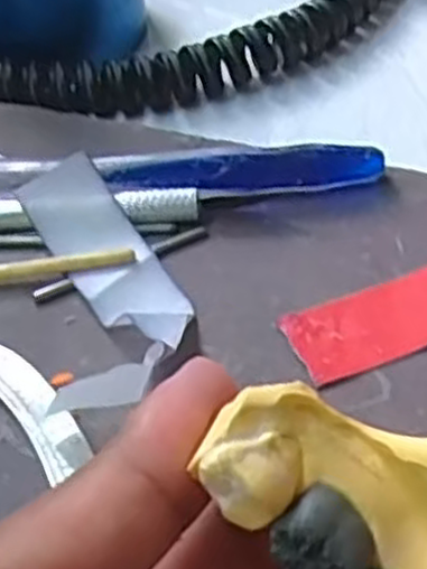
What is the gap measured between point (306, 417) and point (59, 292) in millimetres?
108

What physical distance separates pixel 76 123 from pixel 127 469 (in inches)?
6.28

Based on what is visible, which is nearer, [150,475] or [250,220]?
[150,475]

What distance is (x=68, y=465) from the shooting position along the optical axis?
0.17 meters

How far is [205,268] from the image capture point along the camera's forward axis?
0.677ft

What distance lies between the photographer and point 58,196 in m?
0.21

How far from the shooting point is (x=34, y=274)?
20.4cm

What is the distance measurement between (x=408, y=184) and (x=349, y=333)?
0.165 feet

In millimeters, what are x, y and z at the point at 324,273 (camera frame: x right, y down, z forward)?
(26, -2, 202)

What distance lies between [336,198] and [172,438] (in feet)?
0.40

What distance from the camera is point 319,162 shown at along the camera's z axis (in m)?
0.21

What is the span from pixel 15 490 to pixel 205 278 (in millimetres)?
67

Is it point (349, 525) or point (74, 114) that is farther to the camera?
point (74, 114)

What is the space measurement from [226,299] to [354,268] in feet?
0.10

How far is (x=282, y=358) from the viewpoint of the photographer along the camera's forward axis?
7.25 inches

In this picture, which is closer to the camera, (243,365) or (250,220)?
(243,365)

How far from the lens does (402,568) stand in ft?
0.34

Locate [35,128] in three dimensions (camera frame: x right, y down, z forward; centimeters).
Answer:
(-5.0, -4.3, 24.6)

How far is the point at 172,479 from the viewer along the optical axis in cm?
10.5

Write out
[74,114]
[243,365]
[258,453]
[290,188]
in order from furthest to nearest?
[74,114], [290,188], [243,365], [258,453]

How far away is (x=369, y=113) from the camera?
0.25 meters

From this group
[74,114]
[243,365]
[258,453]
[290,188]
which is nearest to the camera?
[258,453]

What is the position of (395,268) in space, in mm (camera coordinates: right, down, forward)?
(42, -4, 202)
